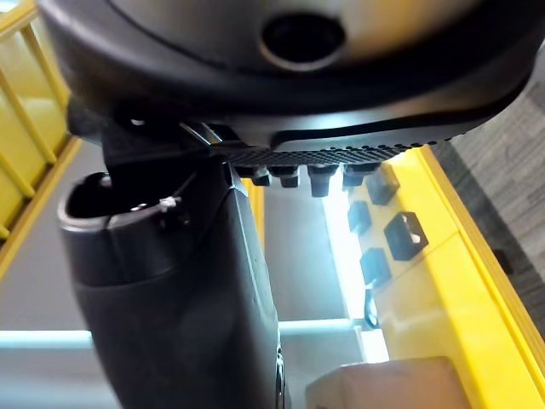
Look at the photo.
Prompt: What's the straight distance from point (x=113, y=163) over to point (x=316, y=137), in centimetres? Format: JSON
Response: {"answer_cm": 4.6}

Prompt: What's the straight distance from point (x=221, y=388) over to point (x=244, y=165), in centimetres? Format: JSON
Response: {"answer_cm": 6.4}

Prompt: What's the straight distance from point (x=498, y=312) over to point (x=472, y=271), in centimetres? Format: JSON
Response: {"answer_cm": 9.3}

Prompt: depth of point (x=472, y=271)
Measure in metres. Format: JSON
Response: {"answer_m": 0.582}

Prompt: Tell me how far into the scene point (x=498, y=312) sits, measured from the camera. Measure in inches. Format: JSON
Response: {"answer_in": 20.4}

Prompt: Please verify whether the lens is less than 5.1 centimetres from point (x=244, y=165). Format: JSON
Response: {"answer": false}

